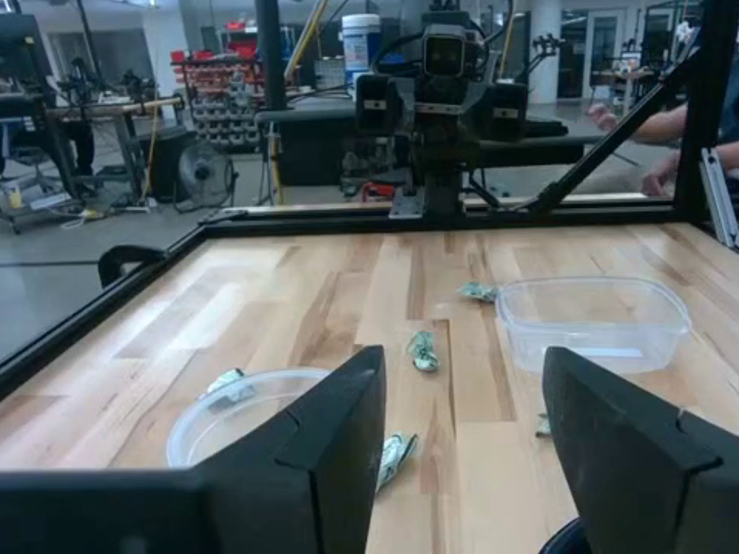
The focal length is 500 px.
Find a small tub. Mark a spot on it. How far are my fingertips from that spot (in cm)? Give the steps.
Where the fingertips would meet: pixel (467, 367), depth ~ 11.0 cm
Small tub: pixel (617, 320), depth ~ 46.3 cm
Ahead = object depth - fingertip depth = 46.3 - 11.0 = 35.3 cm
Right of the fingertips ~ 17.2 cm
Down from the fingertips ~ 1.8 cm
Straight-line distance = sqrt(ahead**2 + right**2 + down**2) = sqrt(35.3**2 + 17.2**2 + 1.8**2) = 39.3 cm
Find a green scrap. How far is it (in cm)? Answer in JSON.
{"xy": [421, 344], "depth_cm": 42.4}
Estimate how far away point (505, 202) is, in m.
0.736
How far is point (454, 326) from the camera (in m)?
0.459
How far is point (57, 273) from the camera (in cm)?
246.3
